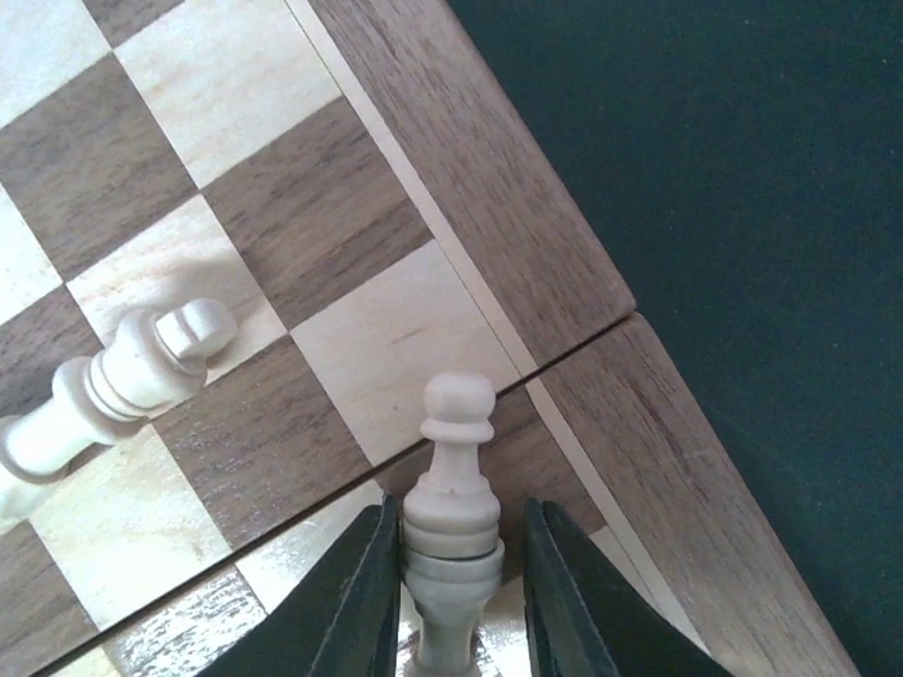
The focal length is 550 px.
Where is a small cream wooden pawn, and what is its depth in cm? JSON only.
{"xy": [453, 511], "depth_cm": 8.5}
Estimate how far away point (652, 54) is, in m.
0.114
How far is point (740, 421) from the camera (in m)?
0.119
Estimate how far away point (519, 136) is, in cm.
9.4
